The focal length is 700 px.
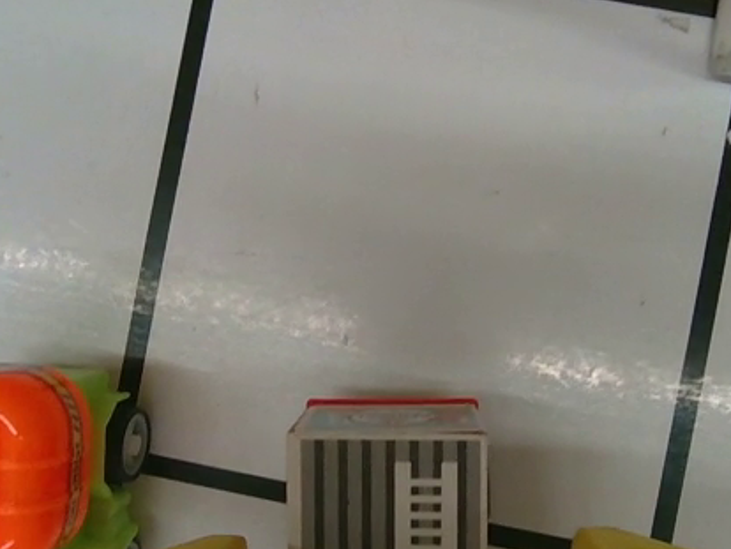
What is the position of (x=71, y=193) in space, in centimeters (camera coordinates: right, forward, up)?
(-5.5, 13.3, 1.5)

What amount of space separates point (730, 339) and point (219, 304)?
9.2 centimetres

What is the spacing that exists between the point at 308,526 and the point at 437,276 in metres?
0.053

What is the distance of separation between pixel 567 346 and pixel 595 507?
2.9 centimetres

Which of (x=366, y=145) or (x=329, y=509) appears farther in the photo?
(x=366, y=145)

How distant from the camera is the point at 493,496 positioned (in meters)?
0.122

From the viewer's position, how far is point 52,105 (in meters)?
0.134

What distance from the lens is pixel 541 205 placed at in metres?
0.125

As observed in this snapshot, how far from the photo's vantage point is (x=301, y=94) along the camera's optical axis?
0.426ft

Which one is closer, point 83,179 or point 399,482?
point 399,482

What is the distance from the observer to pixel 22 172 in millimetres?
134

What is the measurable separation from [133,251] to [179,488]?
44 millimetres

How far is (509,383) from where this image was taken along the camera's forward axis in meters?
0.123

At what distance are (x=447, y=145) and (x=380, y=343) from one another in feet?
0.124

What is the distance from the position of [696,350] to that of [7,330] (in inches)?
4.97

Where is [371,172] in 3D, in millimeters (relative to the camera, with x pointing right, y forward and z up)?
(1, 128, 18)

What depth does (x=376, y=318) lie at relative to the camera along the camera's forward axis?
0.414ft

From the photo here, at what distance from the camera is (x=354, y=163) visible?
0.421 ft

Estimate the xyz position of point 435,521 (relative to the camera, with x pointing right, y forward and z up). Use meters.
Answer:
(0.009, 0.087, -0.032)

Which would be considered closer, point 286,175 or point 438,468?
point 438,468

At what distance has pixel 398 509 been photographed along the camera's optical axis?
0.088 metres
